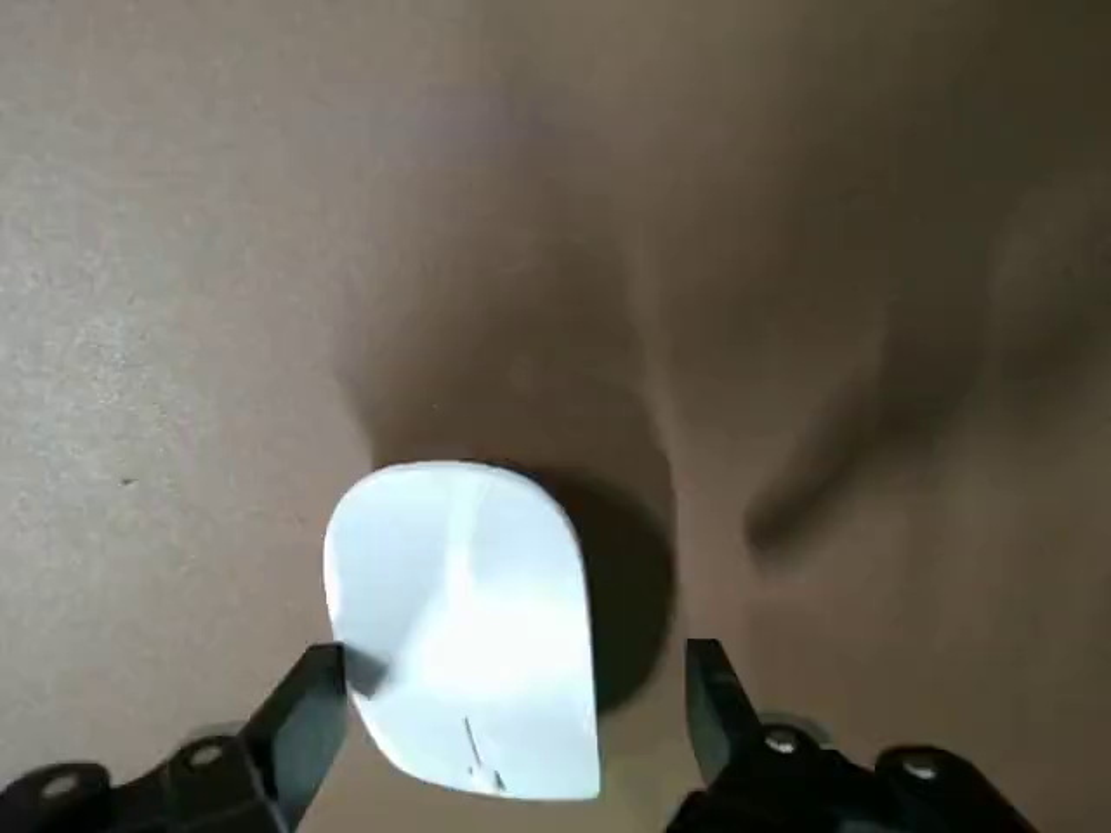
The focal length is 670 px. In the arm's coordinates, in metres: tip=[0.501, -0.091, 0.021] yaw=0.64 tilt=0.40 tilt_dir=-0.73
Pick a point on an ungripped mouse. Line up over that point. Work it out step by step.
Ungripped mouse: pixel (462, 597)
Where the gripper would land: (521, 654)
Offset right in the picture ≈ -0.012 m
Offset up in the picture ≈ 0.024 m
Picture right, in the arm's axes = (cos(yaw), sin(yaw)) = (cos(0.64), sin(0.64)) = (0.802, 0.597)
Picture up, in the arm's axes = (-sin(yaw), cos(yaw)) = (-0.597, 0.802)
Move = offset right × picture right + offset up × picture up = -0.012 × (0.802, 0.597) + 0.024 × (-0.597, 0.802) = (-0.024, 0.012) m
Target = tip + move = (0.501, -0.091) + (-0.024, 0.012) = (0.477, -0.079) m
Distance to move = √((-0.024)² + 0.012²) = 0.027 m
Lined up already (within 0.02 m)? 0.027 ≥ 0.02, so no
